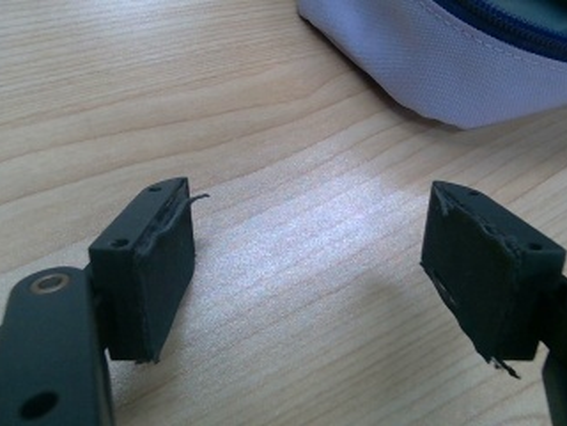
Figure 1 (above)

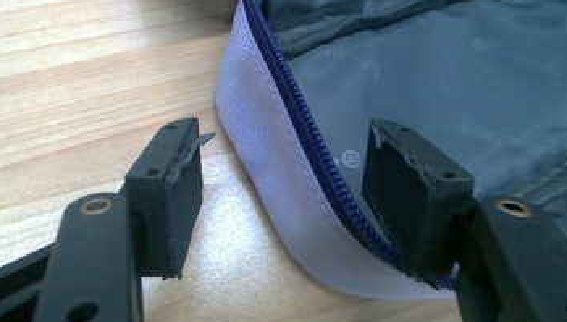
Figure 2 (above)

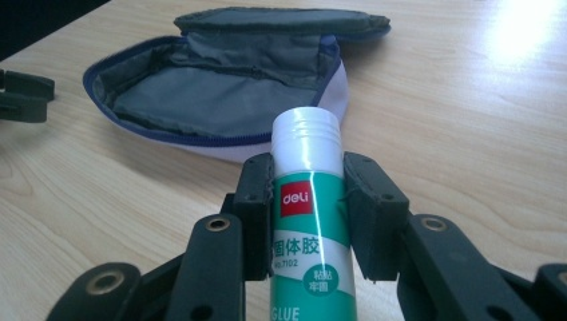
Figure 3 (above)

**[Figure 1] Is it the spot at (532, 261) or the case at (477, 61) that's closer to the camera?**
Between the case at (477, 61) and the spot at (532, 261), the nearer to the camera turns out to be the spot at (532, 261).

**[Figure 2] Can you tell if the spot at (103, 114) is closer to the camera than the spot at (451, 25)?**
Yes.

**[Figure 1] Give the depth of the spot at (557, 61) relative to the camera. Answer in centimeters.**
The range from the camera to the spot at (557, 61) is 11.7 cm.

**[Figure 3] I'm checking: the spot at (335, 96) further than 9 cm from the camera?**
Yes.

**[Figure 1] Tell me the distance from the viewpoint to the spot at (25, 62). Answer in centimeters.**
The estimated depth of the spot at (25, 62) from the camera is 12.8 cm.

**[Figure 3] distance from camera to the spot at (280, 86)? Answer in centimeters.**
The range from the camera to the spot at (280, 86) is 25.7 cm.

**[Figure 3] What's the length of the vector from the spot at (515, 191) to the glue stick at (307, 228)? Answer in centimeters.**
Between the spot at (515, 191) and the glue stick at (307, 228), the distance is 15.6 cm.

